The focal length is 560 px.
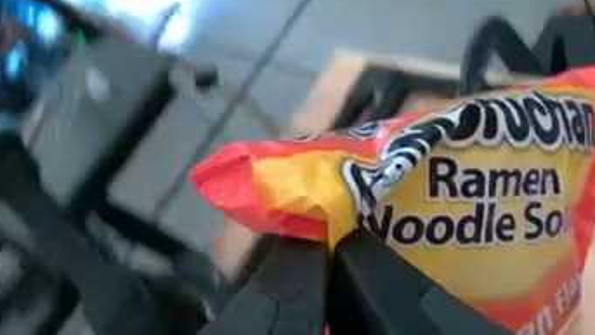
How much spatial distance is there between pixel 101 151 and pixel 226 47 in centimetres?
252.3

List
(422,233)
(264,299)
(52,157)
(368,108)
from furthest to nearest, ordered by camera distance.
(52,157) > (368,108) > (422,233) > (264,299)

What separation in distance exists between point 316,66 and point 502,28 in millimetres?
1980

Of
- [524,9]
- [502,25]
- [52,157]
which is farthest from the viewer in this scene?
[524,9]

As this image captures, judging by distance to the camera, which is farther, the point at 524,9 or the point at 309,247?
the point at 524,9

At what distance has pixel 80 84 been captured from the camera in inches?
43.15

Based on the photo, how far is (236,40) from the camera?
10.687ft

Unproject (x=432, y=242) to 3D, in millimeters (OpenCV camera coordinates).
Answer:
(26, 14, 110)

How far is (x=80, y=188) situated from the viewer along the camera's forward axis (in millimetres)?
853

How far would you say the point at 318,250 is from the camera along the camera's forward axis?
88 millimetres

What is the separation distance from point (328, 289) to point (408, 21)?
2278mm

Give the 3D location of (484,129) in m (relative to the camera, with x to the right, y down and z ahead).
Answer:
(0.038, -0.008, 0.114)

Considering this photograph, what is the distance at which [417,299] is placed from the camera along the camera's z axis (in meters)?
0.071

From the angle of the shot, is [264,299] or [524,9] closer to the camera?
[264,299]

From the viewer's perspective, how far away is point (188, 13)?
4.092m

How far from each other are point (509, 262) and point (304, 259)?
5.6cm

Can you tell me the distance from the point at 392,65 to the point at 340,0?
2.128 meters

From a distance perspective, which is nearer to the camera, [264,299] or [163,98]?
[264,299]

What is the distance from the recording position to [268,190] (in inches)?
3.70

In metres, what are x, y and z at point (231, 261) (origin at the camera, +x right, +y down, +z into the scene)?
(-0.084, 0.118, 0.715)

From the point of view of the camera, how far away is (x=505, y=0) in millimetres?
1929

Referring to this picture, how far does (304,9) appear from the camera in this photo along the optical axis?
2.887 meters
